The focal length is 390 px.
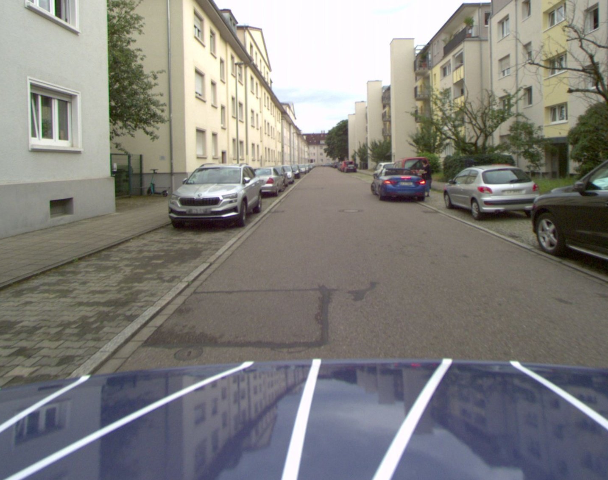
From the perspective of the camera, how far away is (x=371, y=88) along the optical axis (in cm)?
6621

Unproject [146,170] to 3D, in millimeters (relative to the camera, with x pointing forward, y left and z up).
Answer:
(18055, 7382, 3316)

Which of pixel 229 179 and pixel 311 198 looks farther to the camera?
pixel 311 198

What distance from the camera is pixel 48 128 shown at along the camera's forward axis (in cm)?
921

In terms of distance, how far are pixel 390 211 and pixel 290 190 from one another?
34.8ft

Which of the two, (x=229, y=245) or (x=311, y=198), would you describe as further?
(x=311, y=198)

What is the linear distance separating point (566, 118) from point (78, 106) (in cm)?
2248

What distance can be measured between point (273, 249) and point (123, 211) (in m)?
8.02

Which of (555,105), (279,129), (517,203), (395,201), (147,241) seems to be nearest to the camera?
(147,241)

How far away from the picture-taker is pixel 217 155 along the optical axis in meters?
23.4

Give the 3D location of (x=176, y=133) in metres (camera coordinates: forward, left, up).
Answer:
(17.62, 5.96, 4.99)

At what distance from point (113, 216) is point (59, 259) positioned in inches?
198

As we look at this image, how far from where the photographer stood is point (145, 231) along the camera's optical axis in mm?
9920

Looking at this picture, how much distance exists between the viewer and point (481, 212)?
32.6ft

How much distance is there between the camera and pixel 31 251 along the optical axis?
24.9 feet

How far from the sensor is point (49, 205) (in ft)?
29.7

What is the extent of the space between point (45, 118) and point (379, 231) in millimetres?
8708

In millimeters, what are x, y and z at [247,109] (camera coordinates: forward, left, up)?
(31556, 4784, 11104)

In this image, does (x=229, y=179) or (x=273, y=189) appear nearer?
(x=229, y=179)

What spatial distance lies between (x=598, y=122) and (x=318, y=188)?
14.7 m

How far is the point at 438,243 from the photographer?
324 inches

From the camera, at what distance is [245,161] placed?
31293 millimetres

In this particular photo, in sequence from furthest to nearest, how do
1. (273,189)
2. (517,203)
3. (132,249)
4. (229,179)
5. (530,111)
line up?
(530,111)
(273,189)
(229,179)
(517,203)
(132,249)
